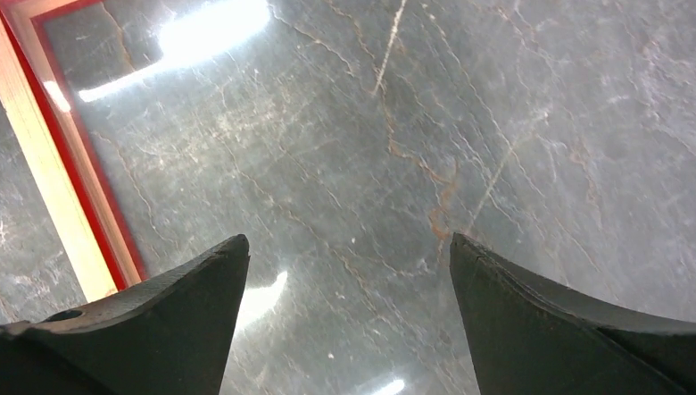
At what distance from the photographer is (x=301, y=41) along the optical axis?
0.20 m

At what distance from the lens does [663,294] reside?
0.21 m

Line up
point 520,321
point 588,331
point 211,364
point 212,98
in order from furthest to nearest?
point 212,98
point 211,364
point 520,321
point 588,331

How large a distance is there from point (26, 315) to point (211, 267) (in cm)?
16.1

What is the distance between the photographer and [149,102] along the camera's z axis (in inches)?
7.73

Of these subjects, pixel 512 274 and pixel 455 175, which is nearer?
pixel 512 274

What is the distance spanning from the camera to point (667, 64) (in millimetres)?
202

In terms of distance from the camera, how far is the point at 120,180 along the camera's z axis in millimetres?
198

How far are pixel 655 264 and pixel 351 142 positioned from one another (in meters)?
0.18

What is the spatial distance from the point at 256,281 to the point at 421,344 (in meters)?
0.09

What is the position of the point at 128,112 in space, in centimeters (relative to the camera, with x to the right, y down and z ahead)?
(-11.2, -4.4, 19.6)

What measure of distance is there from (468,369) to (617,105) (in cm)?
16.2

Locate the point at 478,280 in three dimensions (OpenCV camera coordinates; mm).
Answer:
(40, 25, 116)

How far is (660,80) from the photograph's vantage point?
202mm

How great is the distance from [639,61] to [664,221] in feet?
0.28

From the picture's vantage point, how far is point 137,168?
7.79 inches

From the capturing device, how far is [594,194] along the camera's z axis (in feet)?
0.67

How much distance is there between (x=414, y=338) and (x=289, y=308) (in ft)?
0.23

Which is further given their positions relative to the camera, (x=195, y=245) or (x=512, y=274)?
(x=195, y=245)

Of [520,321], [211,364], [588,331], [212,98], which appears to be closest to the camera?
[588,331]

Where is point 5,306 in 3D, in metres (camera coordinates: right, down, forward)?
(-0.178, 0.057, 0.200)

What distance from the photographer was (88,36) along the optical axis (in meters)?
0.19
